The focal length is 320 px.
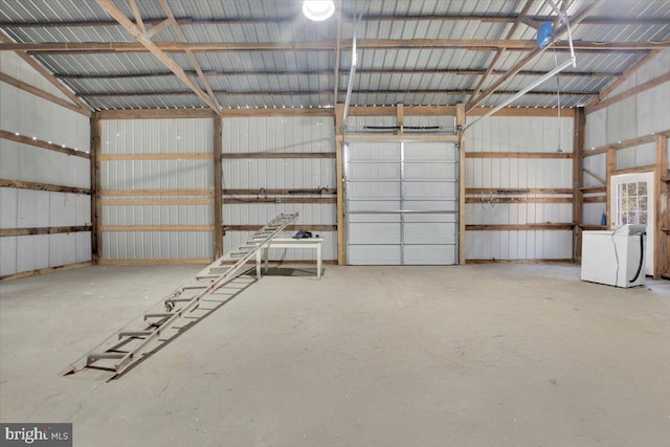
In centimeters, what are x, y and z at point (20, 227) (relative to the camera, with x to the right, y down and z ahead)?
(-805, 11, 812)

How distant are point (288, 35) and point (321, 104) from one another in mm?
2965

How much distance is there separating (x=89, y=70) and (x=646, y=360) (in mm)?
12960

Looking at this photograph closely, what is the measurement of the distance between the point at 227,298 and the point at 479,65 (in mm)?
8828

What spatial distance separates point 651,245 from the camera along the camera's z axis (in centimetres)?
793

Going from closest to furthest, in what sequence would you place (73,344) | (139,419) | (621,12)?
(139,419) < (73,344) < (621,12)

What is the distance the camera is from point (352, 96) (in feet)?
32.7

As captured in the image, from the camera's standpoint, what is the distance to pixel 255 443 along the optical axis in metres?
2.10

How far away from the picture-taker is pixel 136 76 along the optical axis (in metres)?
9.10

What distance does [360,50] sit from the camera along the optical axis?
8242mm

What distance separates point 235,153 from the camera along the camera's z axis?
1046 cm

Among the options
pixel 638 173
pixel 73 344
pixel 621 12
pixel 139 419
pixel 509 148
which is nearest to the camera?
pixel 139 419

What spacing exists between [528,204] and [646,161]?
2.96 meters

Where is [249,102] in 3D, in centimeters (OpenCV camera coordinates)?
(-273, -389, 1017)

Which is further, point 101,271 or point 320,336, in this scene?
point 101,271

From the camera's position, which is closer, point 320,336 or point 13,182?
point 320,336

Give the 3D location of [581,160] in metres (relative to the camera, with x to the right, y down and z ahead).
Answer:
(8.07, -2.06, 10.39)

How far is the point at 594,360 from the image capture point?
129 inches

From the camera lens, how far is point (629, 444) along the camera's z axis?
2.07 meters

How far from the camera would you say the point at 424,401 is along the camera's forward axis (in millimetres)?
2553

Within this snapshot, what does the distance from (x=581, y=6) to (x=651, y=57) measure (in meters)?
3.48

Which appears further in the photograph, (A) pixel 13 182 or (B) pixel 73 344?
(A) pixel 13 182

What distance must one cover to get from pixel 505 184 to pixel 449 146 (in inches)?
89.1
